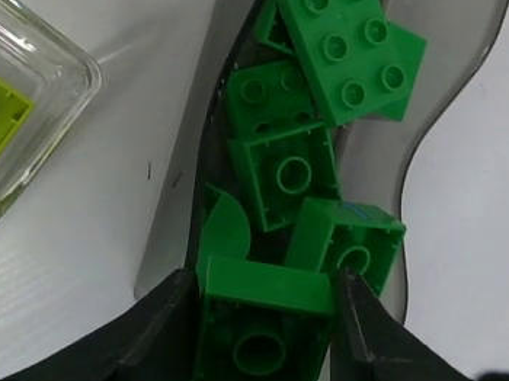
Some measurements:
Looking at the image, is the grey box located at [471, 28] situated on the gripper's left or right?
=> right
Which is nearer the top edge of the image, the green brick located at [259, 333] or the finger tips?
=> the finger tips
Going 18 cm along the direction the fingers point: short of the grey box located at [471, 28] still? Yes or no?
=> no
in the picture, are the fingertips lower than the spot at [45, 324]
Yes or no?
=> no
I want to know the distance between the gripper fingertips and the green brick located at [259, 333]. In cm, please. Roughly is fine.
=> 2 cm
